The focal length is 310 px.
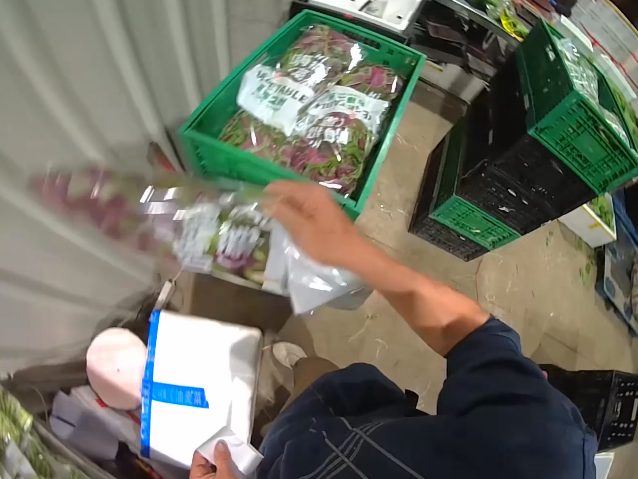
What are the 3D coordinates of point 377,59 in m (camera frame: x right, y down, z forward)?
(0.179, -0.563, 0.815)

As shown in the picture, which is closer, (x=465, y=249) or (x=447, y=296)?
(x=447, y=296)

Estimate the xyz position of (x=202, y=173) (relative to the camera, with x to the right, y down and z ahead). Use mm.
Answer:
(-274, -160, 673)

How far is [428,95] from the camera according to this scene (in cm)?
196.7

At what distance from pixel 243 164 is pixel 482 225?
3.681 feet

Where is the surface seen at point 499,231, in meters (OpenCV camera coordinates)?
(0.829, -0.051, 1.231)

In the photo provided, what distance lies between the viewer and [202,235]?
0.976 ft

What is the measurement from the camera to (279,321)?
1379 mm

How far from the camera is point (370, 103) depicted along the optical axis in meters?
0.755

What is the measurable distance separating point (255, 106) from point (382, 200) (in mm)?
1087

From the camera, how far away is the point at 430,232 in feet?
4.920

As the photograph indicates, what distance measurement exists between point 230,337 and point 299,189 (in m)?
0.581

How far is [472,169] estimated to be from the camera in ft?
3.370

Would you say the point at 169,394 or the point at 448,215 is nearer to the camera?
the point at 169,394

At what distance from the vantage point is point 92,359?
0.748 m

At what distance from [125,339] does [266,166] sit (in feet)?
2.494

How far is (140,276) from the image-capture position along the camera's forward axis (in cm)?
128.3

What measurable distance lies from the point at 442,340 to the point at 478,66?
244.4 cm

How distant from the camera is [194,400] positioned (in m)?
0.663

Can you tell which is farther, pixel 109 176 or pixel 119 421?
pixel 119 421

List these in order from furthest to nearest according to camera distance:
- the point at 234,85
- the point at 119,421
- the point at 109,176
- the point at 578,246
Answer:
1. the point at 578,246
2. the point at 119,421
3. the point at 234,85
4. the point at 109,176

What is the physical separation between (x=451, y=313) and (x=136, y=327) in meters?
1.275

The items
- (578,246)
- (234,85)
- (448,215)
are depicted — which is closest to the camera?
(234,85)
